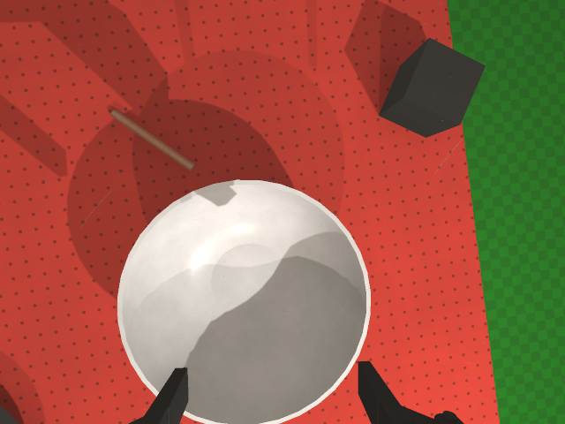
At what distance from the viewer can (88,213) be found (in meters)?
0.257

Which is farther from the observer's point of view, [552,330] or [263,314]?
[552,330]

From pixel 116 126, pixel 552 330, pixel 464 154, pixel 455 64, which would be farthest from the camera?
pixel 552 330

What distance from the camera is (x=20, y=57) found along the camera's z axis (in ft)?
0.816

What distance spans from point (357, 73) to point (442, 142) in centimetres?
9.7

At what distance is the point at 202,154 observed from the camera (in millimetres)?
262

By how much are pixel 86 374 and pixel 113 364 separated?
24 mm

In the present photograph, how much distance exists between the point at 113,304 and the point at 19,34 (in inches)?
9.07

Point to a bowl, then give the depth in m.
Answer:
(244, 302), 0.265 m

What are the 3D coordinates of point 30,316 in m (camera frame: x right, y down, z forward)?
(-0.208, 0.086, 0.256)

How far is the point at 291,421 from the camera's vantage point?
0.276 meters

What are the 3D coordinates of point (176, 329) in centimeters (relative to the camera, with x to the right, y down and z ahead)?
(-8.3, 9.1, 24.2)

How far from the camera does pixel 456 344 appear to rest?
11.24 inches

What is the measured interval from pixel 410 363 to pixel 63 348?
30.2 centimetres

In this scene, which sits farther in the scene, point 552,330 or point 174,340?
point 552,330

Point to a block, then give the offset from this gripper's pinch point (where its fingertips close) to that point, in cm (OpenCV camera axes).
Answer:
(432, 89), offset (11.3, -17.2, 7.5)

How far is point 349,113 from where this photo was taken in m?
0.270

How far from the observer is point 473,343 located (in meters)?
0.287

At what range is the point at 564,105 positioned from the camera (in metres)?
1.091
